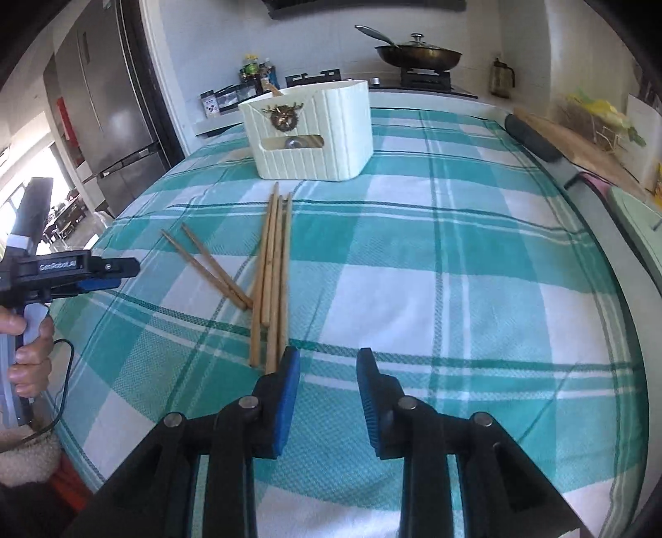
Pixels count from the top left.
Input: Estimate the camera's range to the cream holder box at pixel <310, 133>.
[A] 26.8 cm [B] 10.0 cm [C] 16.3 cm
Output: [A] 26.8 cm
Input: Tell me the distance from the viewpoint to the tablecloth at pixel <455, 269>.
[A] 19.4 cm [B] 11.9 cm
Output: [A] 19.4 cm
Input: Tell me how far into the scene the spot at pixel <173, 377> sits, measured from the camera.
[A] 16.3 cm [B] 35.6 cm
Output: [A] 16.3 cm
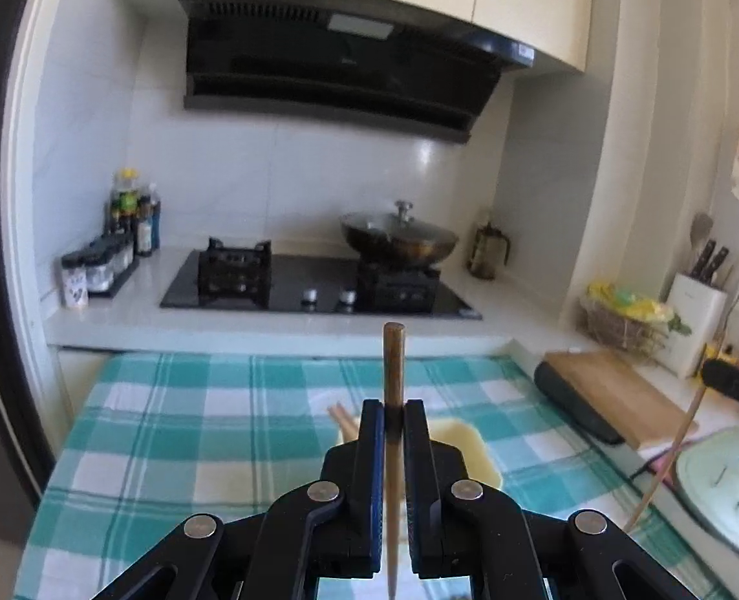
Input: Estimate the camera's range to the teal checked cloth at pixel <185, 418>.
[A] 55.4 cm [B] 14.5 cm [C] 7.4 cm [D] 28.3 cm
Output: [A] 55.4 cm
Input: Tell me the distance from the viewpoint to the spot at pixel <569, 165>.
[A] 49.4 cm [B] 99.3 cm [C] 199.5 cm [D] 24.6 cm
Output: [B] 99.3 cm
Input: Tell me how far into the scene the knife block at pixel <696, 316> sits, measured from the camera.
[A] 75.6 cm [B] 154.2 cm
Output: [A] 75.6 cm
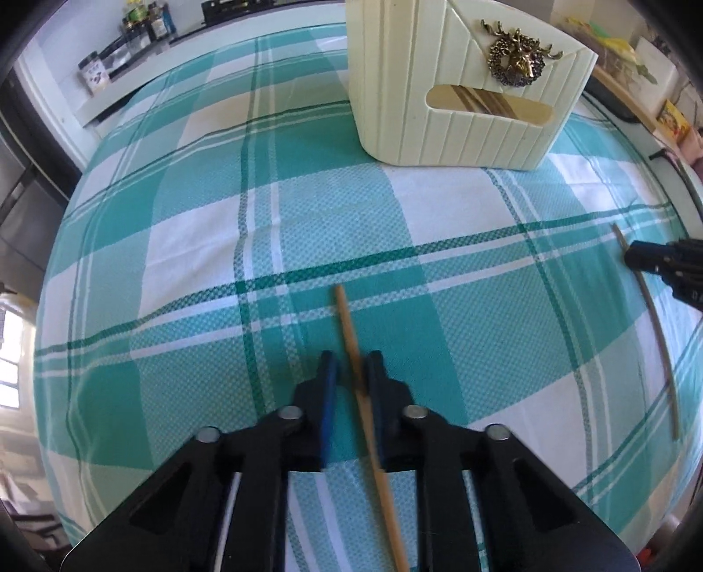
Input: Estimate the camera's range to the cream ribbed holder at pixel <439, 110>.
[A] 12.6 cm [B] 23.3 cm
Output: [A] 12.6 cm
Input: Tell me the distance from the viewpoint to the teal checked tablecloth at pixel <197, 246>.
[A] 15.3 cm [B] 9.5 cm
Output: [A] 15.3 cm
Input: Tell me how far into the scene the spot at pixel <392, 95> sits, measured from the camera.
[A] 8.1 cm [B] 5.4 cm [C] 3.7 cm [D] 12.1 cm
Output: [D] 12.1 cm
